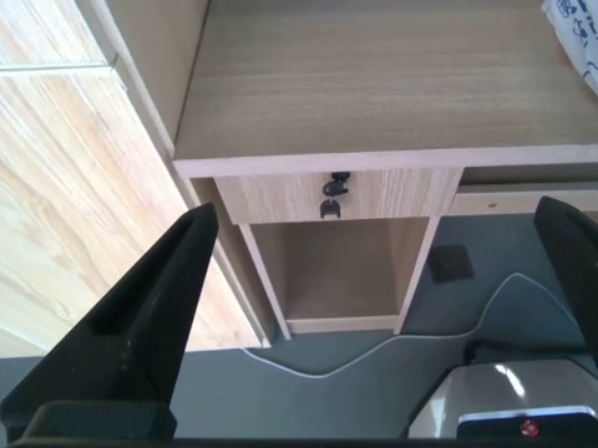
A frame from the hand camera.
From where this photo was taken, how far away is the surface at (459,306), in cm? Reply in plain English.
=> I'd estimate 106.6 cm.
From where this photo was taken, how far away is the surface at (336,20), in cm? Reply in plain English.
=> I'd estimate 57.3 cm.
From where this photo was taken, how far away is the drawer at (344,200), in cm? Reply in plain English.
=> I'd estimate 52.6 cm.
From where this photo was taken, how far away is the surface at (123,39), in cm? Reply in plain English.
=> I'd estimate 36.0 cm.
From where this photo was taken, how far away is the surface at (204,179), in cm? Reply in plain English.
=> I'd estimate 52.7 cm.
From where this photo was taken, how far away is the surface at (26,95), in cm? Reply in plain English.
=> I'd estimate 38.5 cm.
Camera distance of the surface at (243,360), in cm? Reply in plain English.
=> Roughly 104.3 cm from the viewpoint.
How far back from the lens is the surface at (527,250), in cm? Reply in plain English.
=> 113.9 cm, roughly.
